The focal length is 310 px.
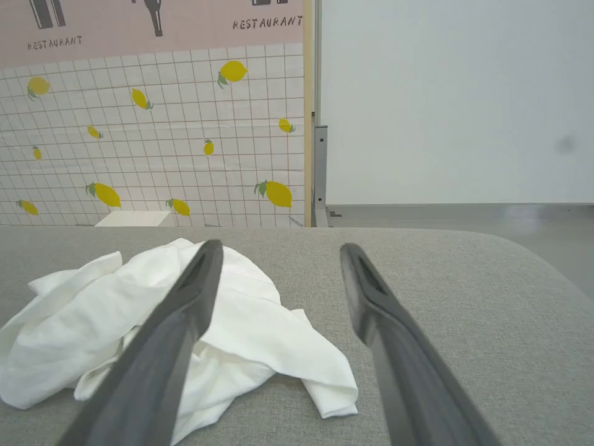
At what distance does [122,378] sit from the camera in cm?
5.8

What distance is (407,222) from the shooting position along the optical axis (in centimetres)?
121.5

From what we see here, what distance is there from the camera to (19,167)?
3.134 feet

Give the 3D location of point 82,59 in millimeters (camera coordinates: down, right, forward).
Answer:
(-460, -599, 789)

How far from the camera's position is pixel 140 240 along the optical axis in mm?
435

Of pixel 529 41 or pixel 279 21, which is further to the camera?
pixel 529 41

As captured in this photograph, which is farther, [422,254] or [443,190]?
[443,190]

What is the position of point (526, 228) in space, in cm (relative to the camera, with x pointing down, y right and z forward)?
(2.1, 83.3, 117.4)

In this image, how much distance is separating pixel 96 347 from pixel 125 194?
0.917m

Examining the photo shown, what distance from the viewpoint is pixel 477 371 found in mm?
252

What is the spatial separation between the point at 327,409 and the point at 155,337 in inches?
7.37

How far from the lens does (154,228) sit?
1.559 ft

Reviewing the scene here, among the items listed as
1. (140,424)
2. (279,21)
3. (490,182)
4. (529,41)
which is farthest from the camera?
(490,182)

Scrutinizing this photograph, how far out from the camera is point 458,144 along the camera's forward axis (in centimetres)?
104.7

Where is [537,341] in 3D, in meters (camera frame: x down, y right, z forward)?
(0.104, 0.212, 0.282)

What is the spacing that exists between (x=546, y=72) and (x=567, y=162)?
316 millimetres

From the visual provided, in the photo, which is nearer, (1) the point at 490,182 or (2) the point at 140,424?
(2) the point at 140,424

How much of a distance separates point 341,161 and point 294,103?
327mm

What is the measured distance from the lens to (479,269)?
37.7 centimetres

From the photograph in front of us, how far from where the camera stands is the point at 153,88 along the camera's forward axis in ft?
2.711

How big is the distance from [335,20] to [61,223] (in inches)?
46.09

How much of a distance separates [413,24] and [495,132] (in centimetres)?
43.2

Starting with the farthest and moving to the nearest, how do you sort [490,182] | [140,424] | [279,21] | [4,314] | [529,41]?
[490,182] > [529,41] > [279,21] > [4,314] > [140,424]
